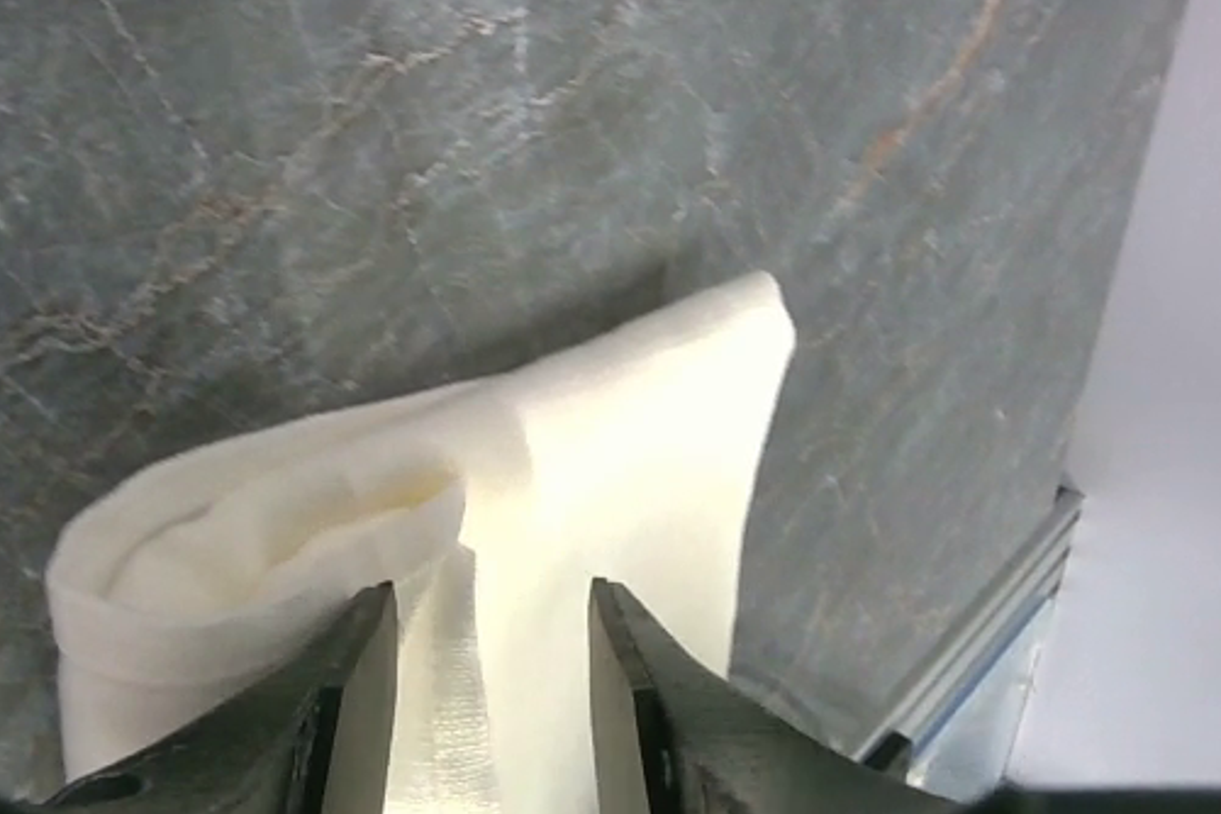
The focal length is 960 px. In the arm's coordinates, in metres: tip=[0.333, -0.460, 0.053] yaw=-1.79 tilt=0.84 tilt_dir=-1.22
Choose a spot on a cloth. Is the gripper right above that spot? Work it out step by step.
Cloth: pixel (603, 459)
Spot straight below the gripper: (436, 572)
Gap right in the picture ≈ 0.048 m
Gap up in the picture ≈ 0.004 m
Picture right, in the arm's axes = (cos(yaw), sin(yaw)) = (cos(-1.79), sin(-1.79)) = (-0.217, -0.976)
Picture up, in the arm's axes = (-sin(yaw), cos(yaw)) = (0.976, -0.217)
Move = gap right * picture right + gap up * picture up = 0.048 * (-0.217, -0.976) + 0.004 * (0.976, -0.217) = (-0.007, -0.048) m
Target = tip + move = (0.333, -0.460) + (-0.007, -0.048) = (0.326, -0.508) m
Length of the move = sqrt((-0.007)^2 + (-0.048)^2) = 0.049 m
Lined up (within 0.02 m)? 0.049 >= 0.02, so no
